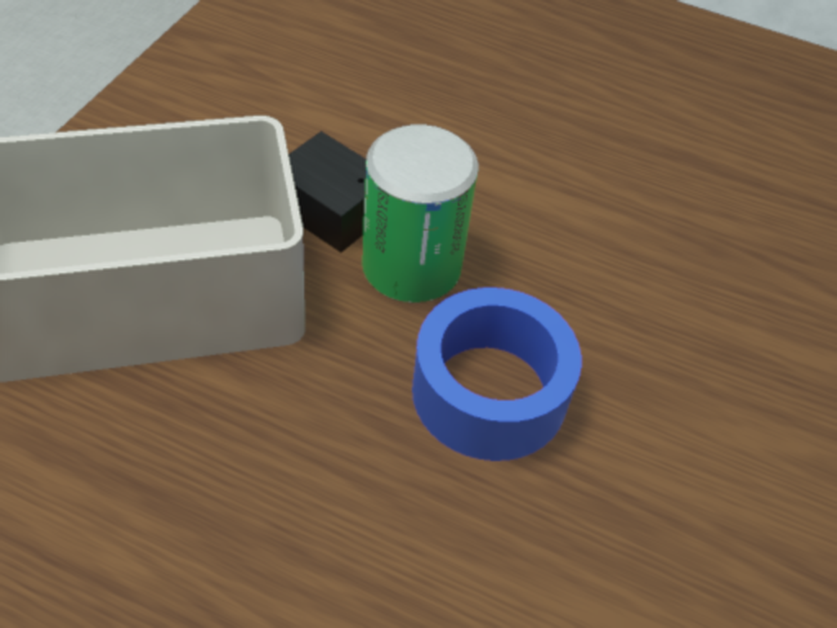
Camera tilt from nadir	39 deg
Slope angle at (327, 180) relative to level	0 deg
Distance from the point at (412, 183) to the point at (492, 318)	4 inches
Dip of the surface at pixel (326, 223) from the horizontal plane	90 deg
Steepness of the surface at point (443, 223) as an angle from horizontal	90 deg
